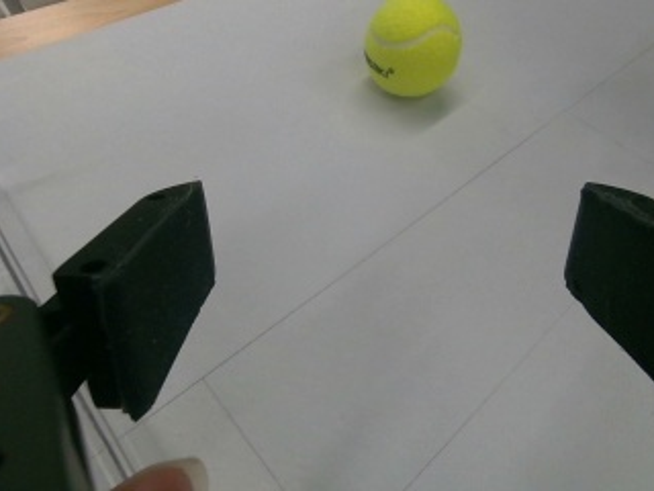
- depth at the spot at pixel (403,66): 0.281 m
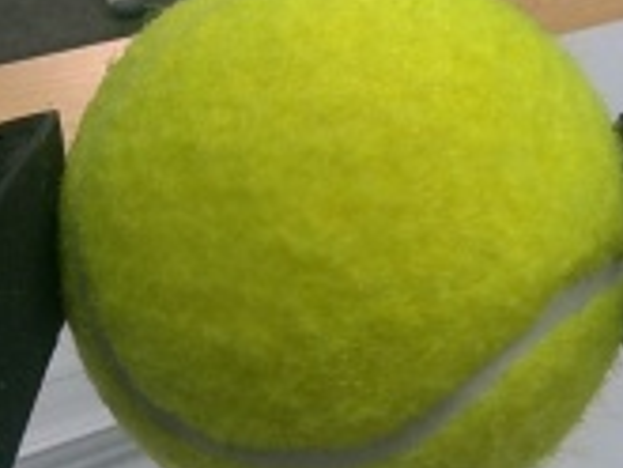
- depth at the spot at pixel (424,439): 0.069 m
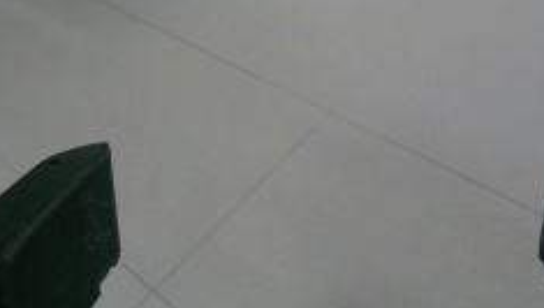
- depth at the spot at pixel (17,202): 0.072 m
